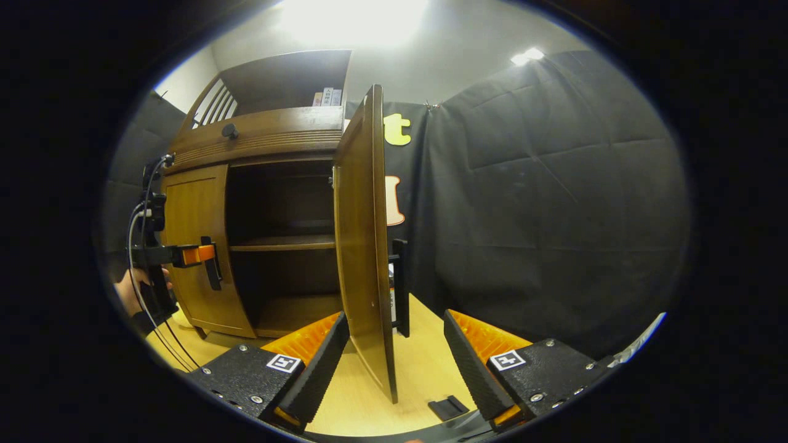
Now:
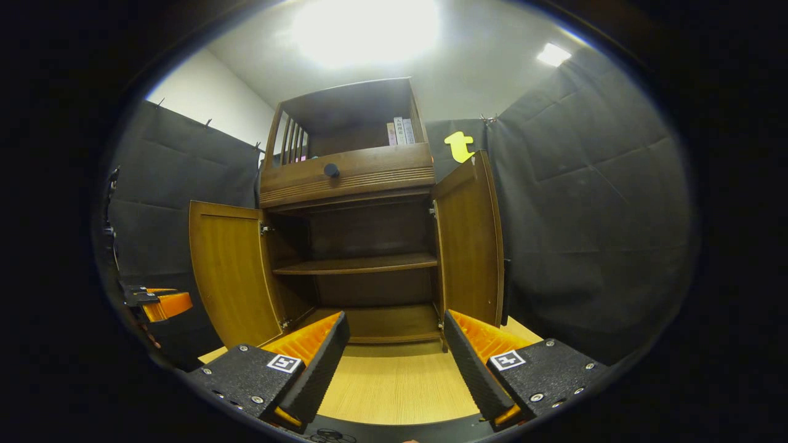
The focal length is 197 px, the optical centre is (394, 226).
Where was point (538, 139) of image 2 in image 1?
[480, 126]
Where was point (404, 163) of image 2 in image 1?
[308, 125]
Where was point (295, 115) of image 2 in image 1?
[229, 83]
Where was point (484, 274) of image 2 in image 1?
[365, 259]
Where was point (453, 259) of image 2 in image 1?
[344, 240]
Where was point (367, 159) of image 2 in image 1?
[270, 120]
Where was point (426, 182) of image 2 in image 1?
[329, 146]
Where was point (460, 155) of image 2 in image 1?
[393, 137]
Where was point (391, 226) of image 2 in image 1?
[297, 203]
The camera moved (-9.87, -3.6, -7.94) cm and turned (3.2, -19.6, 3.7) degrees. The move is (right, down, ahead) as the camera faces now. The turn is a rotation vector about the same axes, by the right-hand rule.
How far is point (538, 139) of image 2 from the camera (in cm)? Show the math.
In image 1: (480, 126)
Lens distortion: too large to triangulate
Depth ~ 64.0 cm
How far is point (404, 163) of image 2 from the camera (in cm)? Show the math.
In image 1: (308, 125)
Lens distortion: too large to triangulate
Depth ~ 49.4 cm
